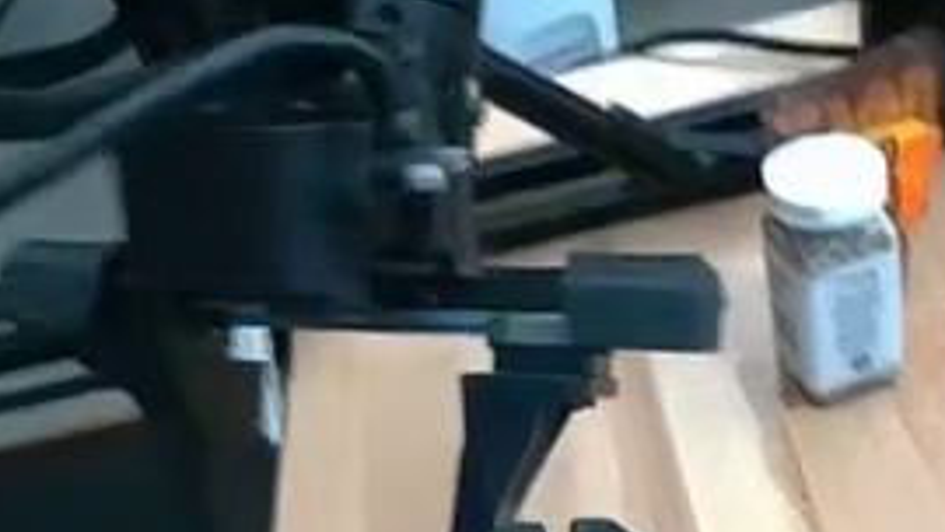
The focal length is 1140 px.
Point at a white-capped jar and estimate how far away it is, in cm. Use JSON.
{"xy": [831, 232], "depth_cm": 43.0}
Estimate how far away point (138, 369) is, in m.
0.29
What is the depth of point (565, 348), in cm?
25.7
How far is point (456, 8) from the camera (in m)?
0.27
